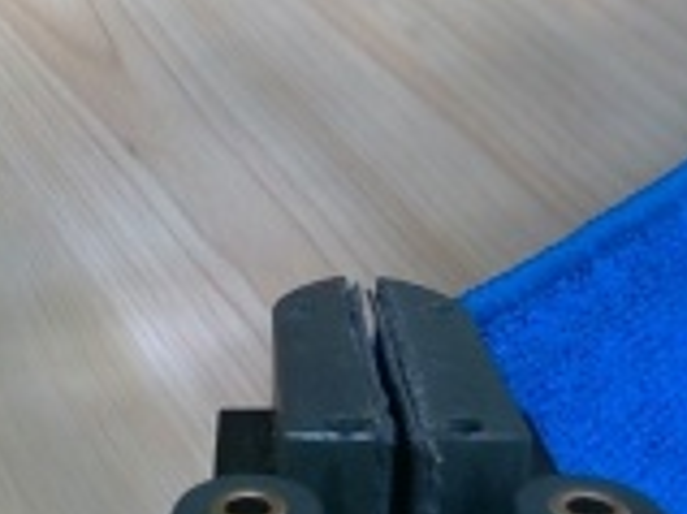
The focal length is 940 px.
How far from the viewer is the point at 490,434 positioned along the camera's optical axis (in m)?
0.08

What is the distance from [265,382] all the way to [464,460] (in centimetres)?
10.0

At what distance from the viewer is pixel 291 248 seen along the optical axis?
0.19 meters

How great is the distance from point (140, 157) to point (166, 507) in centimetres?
8.2

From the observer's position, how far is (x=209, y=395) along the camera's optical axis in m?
0.17

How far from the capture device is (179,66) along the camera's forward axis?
0.22 metres

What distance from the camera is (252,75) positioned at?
225 millimetres

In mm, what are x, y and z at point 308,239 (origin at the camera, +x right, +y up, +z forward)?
(-7, 3, 195)

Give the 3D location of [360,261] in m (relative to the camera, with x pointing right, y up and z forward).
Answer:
(0.003, -0.001, 0.192)

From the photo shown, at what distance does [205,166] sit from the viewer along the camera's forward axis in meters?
0.20

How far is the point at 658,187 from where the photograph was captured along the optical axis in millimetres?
203

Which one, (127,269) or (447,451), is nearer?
(447,451)

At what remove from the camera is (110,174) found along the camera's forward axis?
20.1 centimetres

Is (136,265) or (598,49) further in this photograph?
(598,49)

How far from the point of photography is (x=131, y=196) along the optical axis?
0.20 meters

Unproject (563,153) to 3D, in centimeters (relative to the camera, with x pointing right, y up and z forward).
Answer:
(5.0, 2.3, 21.8)

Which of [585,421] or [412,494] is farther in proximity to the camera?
[585,421]

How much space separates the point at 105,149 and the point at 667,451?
5.08 inches

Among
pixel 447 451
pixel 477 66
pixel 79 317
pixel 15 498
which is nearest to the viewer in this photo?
pixel 447 451

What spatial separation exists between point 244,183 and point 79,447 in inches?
2.73

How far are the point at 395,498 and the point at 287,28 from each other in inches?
6.90

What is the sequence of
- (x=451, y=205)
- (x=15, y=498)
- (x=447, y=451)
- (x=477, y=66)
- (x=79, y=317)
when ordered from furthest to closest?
(x=477, y=66), (x=451, y=205), (x=79, y=317), (x=15, y=498), (x=447, y=451)

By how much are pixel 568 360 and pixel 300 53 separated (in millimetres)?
102
